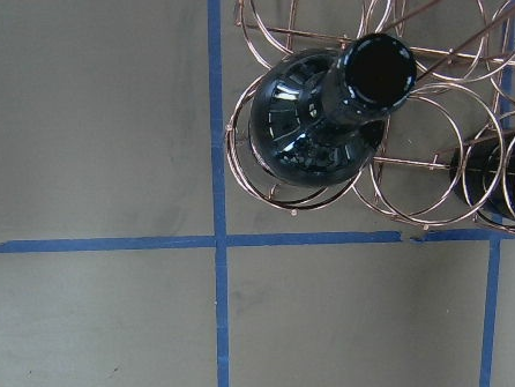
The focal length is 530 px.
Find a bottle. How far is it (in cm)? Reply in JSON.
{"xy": [321, 104], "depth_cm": 23.0}
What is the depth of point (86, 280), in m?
0.45
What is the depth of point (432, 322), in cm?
47.2
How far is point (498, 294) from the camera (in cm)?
47.1
